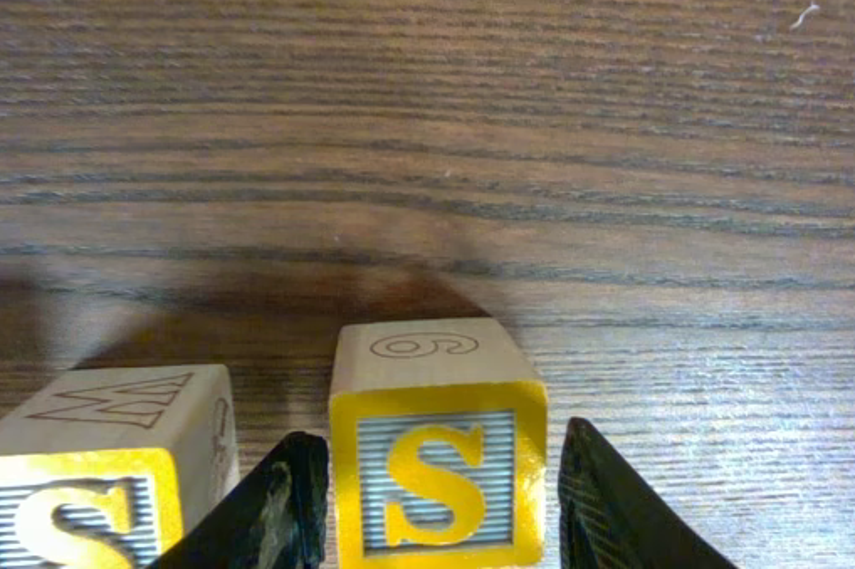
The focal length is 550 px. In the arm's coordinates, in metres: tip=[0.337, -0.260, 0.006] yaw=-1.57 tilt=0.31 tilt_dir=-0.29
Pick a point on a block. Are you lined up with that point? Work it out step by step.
Block: at (435, 390)
Where the gripper would land: (418, 460)
Error right in the image ≈ 0.001 m
Error up in the image ≈ 0.019 m
Image right, in the arm's axes = (cos(yaw), sin(yaw)) = (cos(-1.57), sin(-1.57)) = (0.001, -1.000)
Image up, in the arm's axes = (-sin(yaw), cos(yaw)) = (1.000, 0.001)
Move = error right × image right + error up × image up = 0.001 × (0.001, -1.000) + 0.019 × (1.000, 0.001) = (0.019, -0.001) m
Target = tip + move = (0.337, -0.260) + (0.019, -0.001) = (0.356, -0.261) m
Length of the move = √(0.019² + (-0.001)²) = 0.019 m
Lined up (within 0.02 m)? 0.019 < 0.02, so yes
